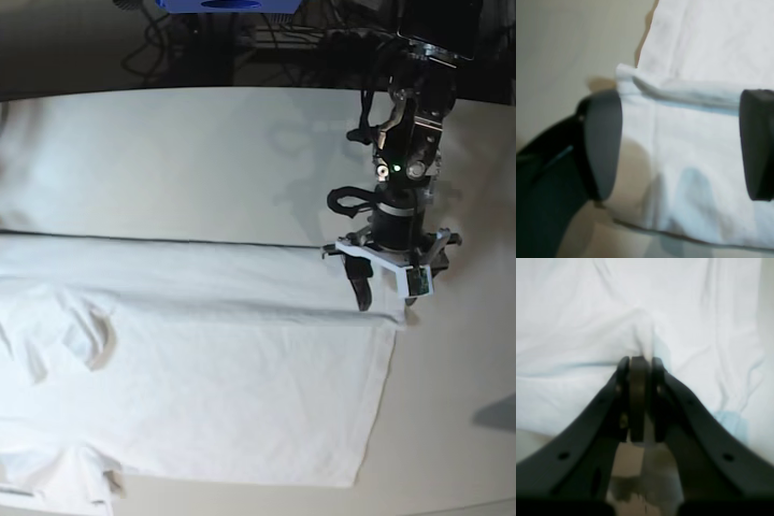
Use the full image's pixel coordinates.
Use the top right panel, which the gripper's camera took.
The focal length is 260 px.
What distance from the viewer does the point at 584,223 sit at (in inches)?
6.55

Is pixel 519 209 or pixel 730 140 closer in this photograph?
pixel 519 209

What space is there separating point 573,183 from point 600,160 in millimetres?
12

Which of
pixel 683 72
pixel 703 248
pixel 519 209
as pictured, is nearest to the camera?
pixel 519 209

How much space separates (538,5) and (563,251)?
0.224m

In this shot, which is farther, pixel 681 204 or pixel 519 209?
pixel 681 204

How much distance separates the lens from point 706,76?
0.647 feet

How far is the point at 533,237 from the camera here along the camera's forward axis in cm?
7.3

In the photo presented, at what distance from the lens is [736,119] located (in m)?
0.177

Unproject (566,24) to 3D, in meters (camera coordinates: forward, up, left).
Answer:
(0.250, 0.096, 0.070)

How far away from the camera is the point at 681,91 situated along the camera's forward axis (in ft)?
0.630

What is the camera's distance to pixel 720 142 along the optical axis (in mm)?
171

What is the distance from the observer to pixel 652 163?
17.2 centimetres

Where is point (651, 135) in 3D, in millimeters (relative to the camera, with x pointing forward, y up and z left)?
(181, -4, -5)

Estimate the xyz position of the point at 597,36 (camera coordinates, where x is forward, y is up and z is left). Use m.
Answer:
(0.238, 0.082, 0.040)

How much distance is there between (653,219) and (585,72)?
0.426 ft

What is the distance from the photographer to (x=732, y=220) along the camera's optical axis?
5.81 inches

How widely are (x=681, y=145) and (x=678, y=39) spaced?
98 millimetres

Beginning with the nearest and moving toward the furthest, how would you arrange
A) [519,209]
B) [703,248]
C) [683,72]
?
[519,209], [703,248], [683,72]

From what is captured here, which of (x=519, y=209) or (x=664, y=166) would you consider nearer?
(x=519, y=209)

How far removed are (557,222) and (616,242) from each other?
85 millimetres

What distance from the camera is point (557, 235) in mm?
82

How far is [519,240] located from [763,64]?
194 mm
